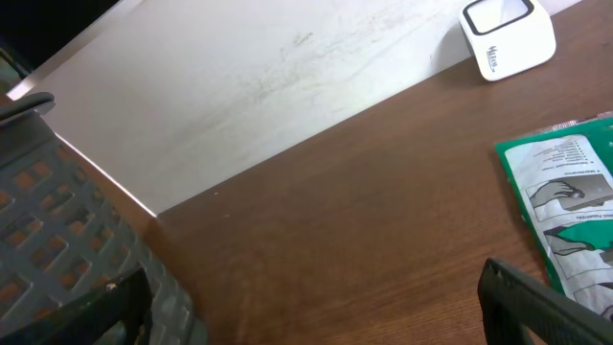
jaw tip to the packet distance (centimetres) = 27.7
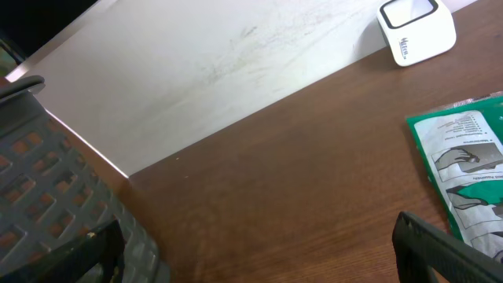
jaw tip to the packet distance (centimetres) = 27.6
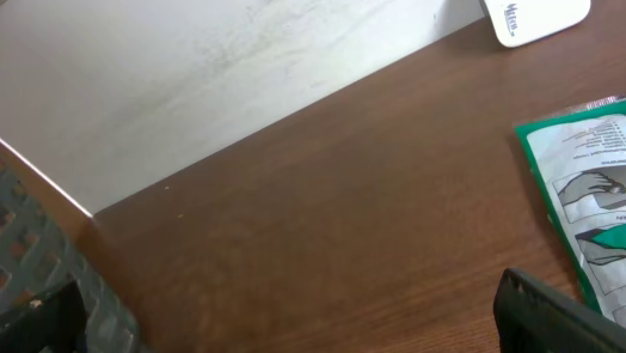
jaw tip to the packet distance (centimetres) = 27.6
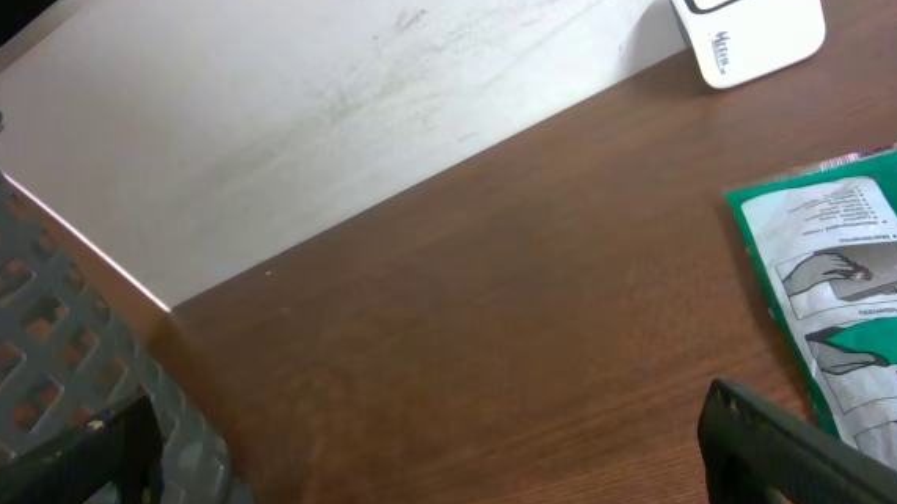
jaw tip to the packet distance (centimetres) = 27.7
